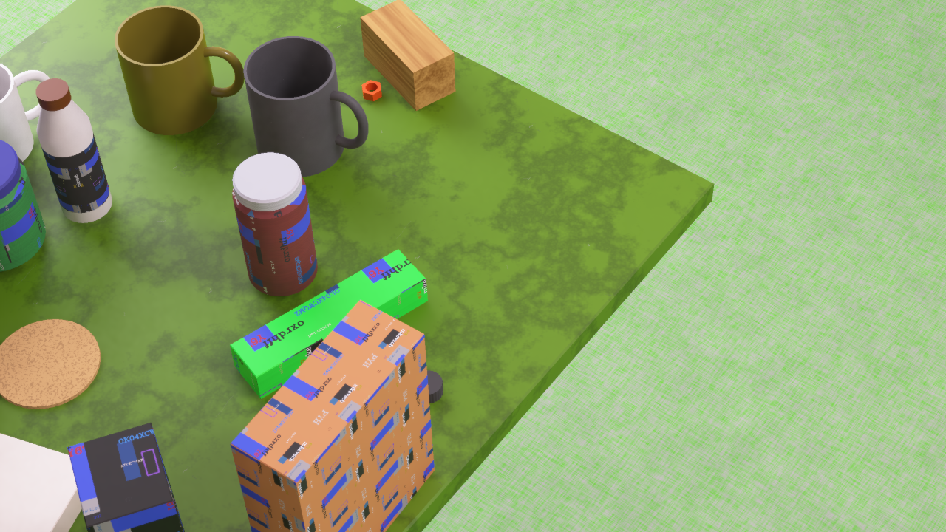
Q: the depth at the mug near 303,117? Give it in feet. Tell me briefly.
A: Estimated at 5.3 feet.
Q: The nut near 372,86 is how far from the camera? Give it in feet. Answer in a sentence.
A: The camera is 5.7 feet from the nut near 372,86.
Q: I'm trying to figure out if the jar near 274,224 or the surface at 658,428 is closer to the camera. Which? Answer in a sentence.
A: It looks like the jar near 274,224 is nearer.
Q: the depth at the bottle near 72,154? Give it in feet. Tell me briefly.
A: 5.1 feet.
